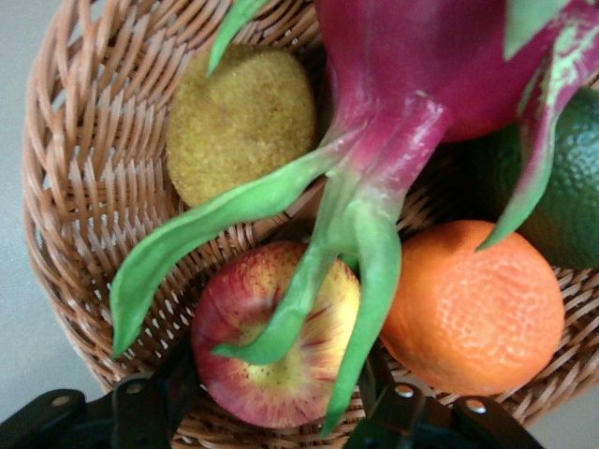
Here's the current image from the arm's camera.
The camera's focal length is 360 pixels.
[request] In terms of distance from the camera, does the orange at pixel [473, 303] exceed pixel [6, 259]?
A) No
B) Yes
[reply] A
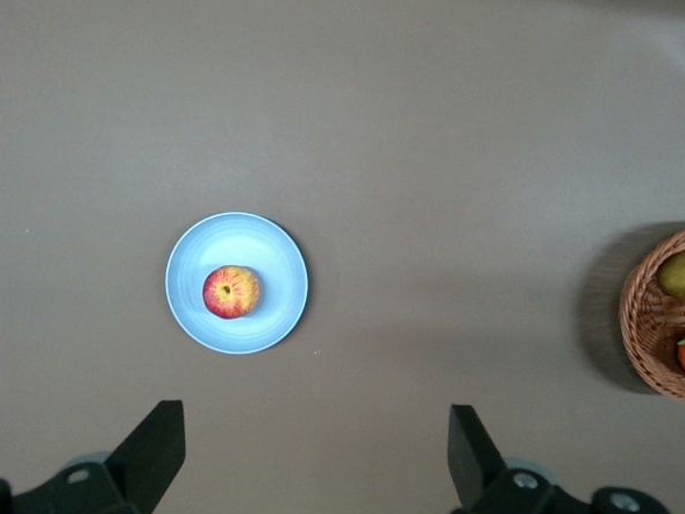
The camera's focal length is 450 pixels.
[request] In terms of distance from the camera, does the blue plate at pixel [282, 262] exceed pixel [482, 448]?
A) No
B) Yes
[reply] B
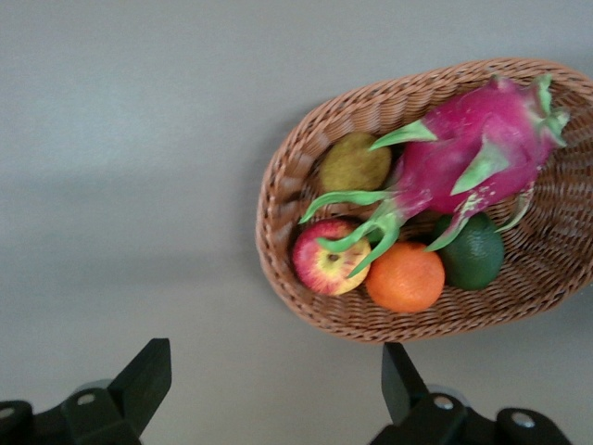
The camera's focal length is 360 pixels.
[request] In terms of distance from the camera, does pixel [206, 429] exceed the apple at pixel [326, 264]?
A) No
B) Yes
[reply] B
